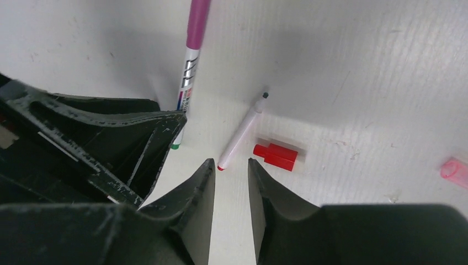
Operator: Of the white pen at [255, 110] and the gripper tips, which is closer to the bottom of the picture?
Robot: the gripper tips
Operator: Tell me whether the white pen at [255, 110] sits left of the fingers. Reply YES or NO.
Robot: NO
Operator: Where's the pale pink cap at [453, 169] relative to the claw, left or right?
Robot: right
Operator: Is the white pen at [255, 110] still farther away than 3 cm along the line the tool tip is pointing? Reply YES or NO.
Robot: YES
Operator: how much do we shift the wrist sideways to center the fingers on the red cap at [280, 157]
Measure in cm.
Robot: right 3.6 cm
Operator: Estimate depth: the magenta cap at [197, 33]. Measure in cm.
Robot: about 17.0 cm
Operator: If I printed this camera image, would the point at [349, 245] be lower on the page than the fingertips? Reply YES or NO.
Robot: YES
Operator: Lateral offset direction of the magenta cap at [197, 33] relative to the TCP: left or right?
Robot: left
